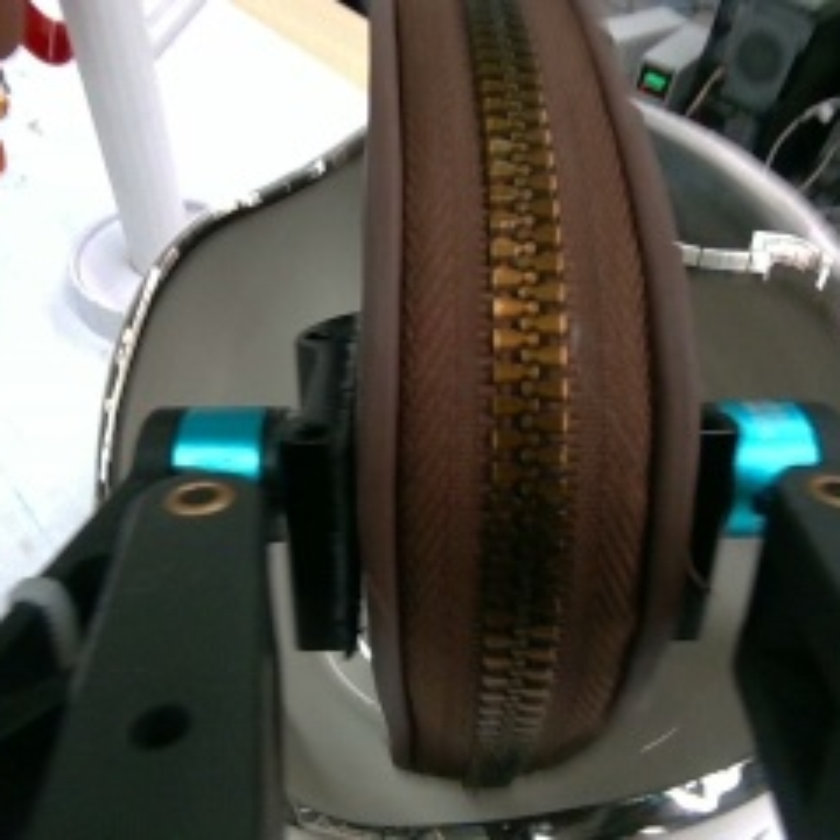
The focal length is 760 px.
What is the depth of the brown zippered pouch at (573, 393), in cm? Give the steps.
Actual span ≈ 3.3 cm
Edge pixels: (358, 393), (694, 393)
Span in pixels = 694 - 358 = 336 px
Distance from the camera = focal length × actual span / span in pixels = 760 × 3.3 / 336 = 7.5 cm
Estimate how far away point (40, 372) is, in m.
0.230
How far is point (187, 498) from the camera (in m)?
0.078
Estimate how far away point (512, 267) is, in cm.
7.2
